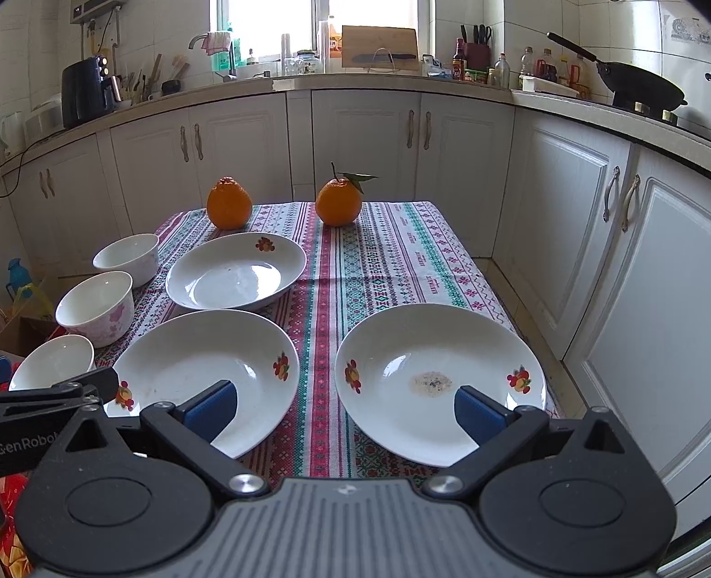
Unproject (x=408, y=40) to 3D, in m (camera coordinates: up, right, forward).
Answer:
(1.179, 0.256, 1.274)

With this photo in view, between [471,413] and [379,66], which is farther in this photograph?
[379,66]

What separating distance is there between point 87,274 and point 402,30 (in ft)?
6.475

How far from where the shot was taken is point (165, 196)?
1.185 meters

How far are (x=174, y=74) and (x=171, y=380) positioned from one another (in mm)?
1703

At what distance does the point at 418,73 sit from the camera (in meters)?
1.337

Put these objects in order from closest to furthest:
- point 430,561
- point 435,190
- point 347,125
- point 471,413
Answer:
1. point 430,561
2. point 471,413
3. point 347,125
4. point 435,190

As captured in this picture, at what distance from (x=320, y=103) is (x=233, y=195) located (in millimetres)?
712

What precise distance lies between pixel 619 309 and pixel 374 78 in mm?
1000

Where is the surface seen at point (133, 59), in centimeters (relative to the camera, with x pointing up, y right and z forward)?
(122.2, -113.6, 116.9)

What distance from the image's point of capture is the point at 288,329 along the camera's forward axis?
0.351 meters

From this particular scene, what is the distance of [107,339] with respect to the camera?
11.79 inches

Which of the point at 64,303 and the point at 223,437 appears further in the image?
the point at 64,303

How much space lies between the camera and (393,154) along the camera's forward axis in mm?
1169

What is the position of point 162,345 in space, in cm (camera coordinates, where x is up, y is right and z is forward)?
(-5.5, -19.2, 29.6)

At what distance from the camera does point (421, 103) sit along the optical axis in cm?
105.6

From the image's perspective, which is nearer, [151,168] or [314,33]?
[151,168]

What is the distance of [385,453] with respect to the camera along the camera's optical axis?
0.233m

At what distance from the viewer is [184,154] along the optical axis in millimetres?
1101

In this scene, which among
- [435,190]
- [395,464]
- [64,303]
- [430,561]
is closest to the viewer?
[430,561]

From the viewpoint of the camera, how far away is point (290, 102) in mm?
1038

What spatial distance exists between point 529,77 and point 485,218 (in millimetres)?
639

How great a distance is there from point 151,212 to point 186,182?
22.0 centimetres
